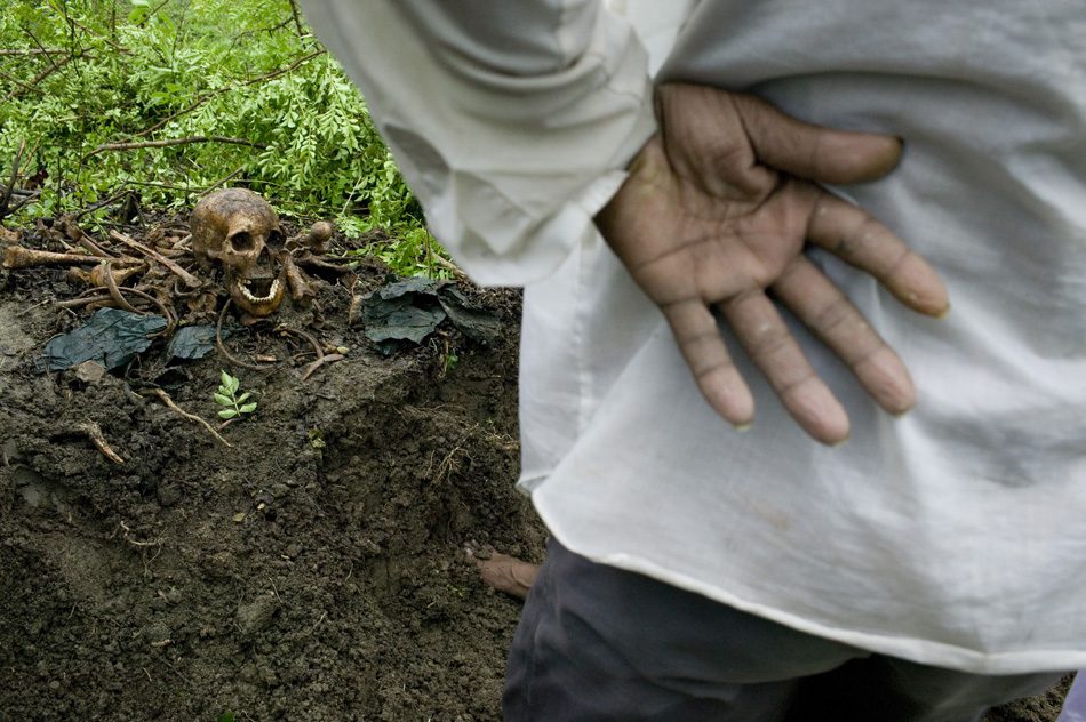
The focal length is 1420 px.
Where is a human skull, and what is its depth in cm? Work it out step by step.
Location: (242, 247)
Edge pixels: (216, 191), (272, 311)
Apparent size = sqrt((272 - 216)^2 + (311 - 191)^2) = 132 px
Real size: about 20.4 cm
Distance from the camera = focal length * real size / apparent size = 1420 * 20.4 / 132 = 219.5 cm
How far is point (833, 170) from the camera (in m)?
1.325
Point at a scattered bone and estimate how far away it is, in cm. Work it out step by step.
Location: (157, 258)
Edge pixels: (110, 231), (199, 283)
Apparent size = sqrt((199 - 110)^2 + (283 - 231)^2) = 103 px
Real size: about 16.3 cm
Distance from the camera = focal length * real size / apparent size = 1420 * 16.3 / 103 = 224.7 cm
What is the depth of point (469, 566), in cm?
217.4
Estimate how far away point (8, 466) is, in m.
1.971
